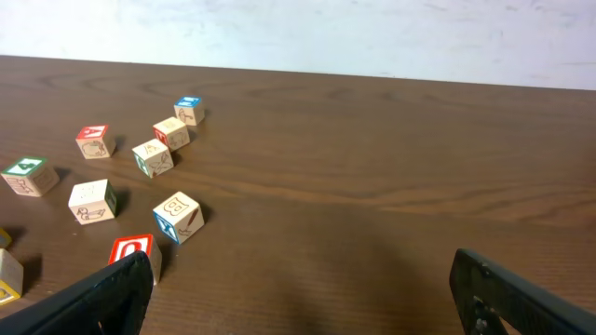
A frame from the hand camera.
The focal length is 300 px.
If the blue-edged block at x=178, y=216 stays put, does the blue-faced cube at x=188, y=111 need a nudge closer to the camera or farther from the camera to meet it?
Closer
is the blue-faced cube at x=188, y=111 down or up from the blue-edged block at x=178, y=216 in the photo? one word answer
Up
Is the measured width of the blue-edged block at x=178, y=216 below 8 centimetres?
Yes
is the red-outlined letter block at x=132, y=243 down or up from the blue-faced cube at x=188, y=111 in the photo? one word answer
Down
